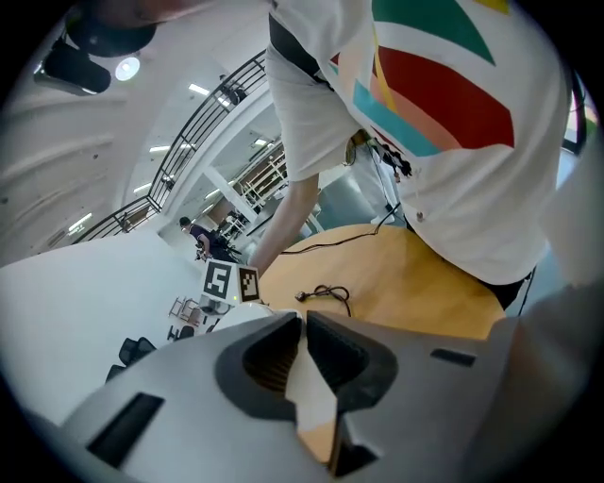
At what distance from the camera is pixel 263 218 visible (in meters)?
1.746

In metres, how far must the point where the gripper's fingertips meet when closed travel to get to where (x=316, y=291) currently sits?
0.340

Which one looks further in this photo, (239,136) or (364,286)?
(239,136)

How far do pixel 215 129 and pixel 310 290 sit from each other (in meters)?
4.198

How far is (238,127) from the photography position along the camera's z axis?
9.062ft

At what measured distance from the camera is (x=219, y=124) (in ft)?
8.465

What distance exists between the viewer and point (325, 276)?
0.463 m

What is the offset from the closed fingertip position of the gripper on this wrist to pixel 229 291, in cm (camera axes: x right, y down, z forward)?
(-11.2, 1.9, 8.1)

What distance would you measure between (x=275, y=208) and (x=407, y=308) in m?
1.636

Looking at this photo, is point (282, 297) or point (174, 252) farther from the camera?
point (174, 252)

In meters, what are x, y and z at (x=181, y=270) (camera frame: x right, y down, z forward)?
(-2.450, 0.570, 2.416)

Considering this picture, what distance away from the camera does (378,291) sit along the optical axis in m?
0.314

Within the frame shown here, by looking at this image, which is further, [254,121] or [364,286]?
[254,121]

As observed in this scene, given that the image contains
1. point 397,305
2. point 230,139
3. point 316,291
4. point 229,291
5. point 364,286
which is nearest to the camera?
point 229,291

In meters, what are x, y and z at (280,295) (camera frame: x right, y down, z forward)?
(-0.078, 0.209, 0.537)

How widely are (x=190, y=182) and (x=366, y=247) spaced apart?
192.58 inches

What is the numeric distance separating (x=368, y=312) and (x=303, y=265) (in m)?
0.330

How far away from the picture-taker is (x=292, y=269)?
24.13 inches

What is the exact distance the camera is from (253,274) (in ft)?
0.780

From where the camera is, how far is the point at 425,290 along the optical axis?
242 millimetres

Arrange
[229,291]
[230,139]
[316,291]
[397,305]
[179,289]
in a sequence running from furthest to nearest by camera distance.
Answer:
[230,139], [179,289], [316,291], [397,305], [229,291]

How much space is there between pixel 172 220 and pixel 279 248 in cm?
596.9

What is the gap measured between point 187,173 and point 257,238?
350.8cm

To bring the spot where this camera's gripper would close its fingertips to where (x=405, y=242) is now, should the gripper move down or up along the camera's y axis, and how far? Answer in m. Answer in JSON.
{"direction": "up", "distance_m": 0.053}

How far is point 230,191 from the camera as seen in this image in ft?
11.702

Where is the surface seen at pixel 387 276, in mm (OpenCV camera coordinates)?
(220, 87, 324)

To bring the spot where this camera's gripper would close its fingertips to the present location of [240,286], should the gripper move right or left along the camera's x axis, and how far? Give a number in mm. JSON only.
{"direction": "left", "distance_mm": 97}
